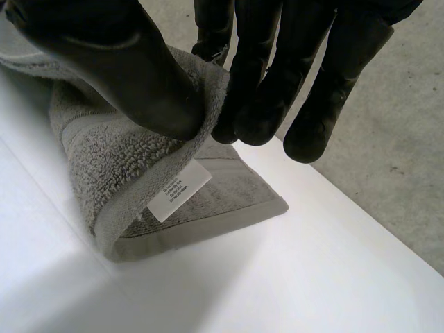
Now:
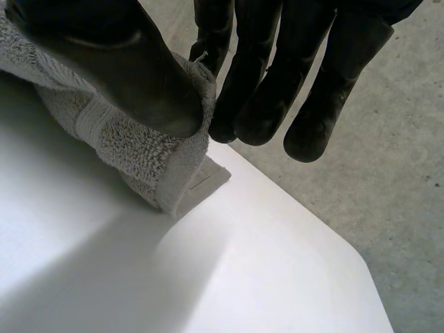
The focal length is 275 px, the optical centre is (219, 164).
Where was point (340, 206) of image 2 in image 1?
[427, 229]
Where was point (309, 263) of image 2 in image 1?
[393, 287]
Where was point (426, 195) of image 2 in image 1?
out of view
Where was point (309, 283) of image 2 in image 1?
[395, 308]
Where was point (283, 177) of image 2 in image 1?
[360, 195]
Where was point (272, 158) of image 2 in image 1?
[349, 174]
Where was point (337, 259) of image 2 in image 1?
[425, 288]
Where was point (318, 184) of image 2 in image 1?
[400, 204]
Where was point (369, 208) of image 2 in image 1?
out of view
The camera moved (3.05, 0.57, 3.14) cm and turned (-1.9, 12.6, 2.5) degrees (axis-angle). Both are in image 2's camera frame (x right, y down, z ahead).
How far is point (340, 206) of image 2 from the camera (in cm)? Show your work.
In image 1: (427, 229)
Lens distortion: small
Corrected for the turn = (427, 229) rotated by (1.9, -12.6, -2.5) degrees = (345, 205)
Disparity in x = 345 - 340 = 5 px, too small to triangulate
Depth ≈ 60.4 cm
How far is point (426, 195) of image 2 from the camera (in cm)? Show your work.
In image 1: out of view, so can't triangulate
Depth ≈ 55.1 cm
